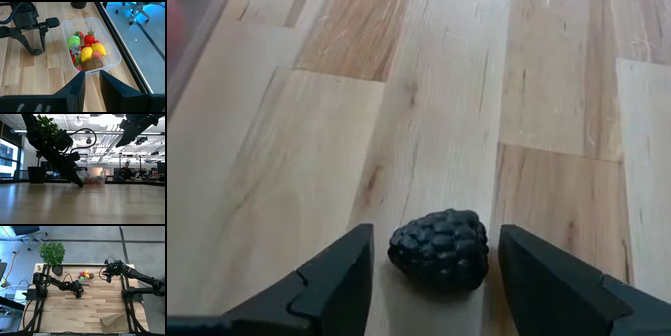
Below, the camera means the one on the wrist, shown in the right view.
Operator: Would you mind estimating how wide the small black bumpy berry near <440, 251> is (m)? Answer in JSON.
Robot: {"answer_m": 0.028}
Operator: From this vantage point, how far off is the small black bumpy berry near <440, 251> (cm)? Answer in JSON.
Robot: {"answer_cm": 10.0}
